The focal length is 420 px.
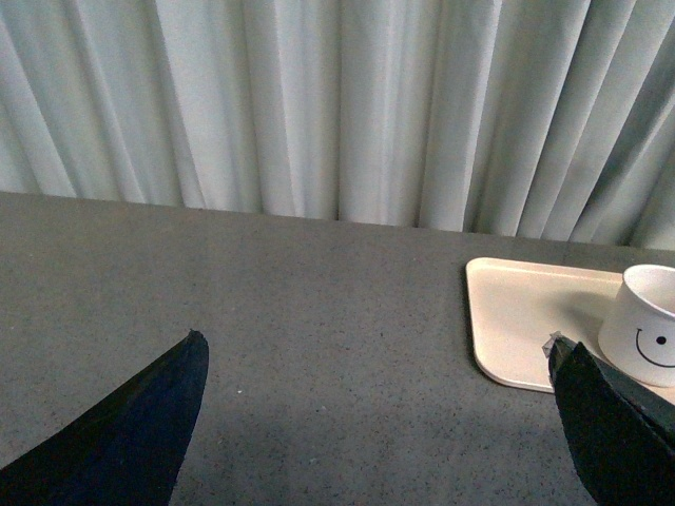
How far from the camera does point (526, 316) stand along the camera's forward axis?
48.3cm

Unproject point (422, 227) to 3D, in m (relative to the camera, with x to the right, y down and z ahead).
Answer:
(0.141, -0.053, 0.695)

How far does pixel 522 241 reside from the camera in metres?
0.647

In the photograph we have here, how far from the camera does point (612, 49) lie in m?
0.475

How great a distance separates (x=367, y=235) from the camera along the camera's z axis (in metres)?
0.660

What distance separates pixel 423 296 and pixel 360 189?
0.712ft

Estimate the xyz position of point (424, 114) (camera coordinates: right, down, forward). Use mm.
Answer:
(127, -209, 606)

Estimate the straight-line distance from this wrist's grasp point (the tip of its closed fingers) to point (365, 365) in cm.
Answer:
32.6

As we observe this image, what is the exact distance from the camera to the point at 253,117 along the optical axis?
0.626 metres

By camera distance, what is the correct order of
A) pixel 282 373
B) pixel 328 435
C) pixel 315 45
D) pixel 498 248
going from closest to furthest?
pixel 328 435, pixel 282 373, pixel 315 45, pixel 498 248

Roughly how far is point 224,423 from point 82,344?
195mm

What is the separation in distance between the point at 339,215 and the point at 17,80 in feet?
1.735

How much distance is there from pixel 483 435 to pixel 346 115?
1.465ft

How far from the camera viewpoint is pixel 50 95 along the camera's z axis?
65.3 centimetres

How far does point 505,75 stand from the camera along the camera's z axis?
0.555m

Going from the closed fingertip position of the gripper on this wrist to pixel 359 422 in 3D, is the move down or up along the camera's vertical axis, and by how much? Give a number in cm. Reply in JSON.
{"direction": "down", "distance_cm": 11.8}

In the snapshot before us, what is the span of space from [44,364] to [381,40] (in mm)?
522

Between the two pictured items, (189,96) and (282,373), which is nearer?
(282,373)

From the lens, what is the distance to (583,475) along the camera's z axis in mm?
89

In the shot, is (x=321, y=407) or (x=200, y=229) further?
(x=200, y=229)

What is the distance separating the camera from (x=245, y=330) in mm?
459

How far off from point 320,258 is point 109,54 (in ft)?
1.365

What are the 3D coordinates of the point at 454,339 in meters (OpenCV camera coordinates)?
(0.126, 0.087, 0.451)

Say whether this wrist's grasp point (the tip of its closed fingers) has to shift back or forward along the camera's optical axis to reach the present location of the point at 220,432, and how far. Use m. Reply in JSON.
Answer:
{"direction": "forward", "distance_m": 0.246}

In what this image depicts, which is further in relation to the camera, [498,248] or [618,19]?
[498,248]

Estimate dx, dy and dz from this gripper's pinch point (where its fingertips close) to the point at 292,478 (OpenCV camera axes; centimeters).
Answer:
(-4.2, 14.4, 21.5)

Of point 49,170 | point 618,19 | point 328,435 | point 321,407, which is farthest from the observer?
point 49,170
